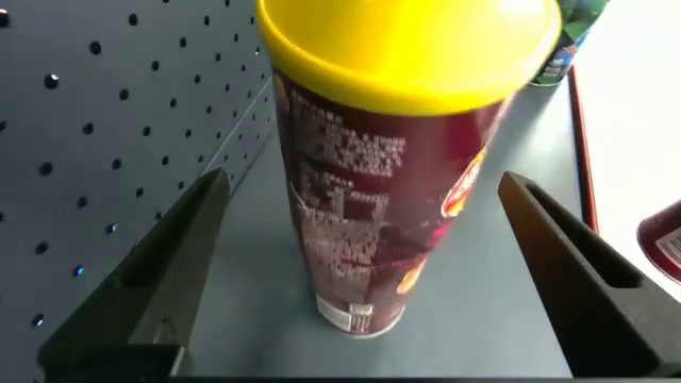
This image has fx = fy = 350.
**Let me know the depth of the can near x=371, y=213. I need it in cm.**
about 10.7 centimetres

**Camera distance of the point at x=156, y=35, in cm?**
about 19.7 centimetres

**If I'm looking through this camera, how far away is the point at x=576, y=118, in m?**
about 0.356 metres

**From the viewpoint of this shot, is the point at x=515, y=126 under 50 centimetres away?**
yes

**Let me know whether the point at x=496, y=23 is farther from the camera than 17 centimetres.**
no

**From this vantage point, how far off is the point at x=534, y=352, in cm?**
about 22.6 centimetres

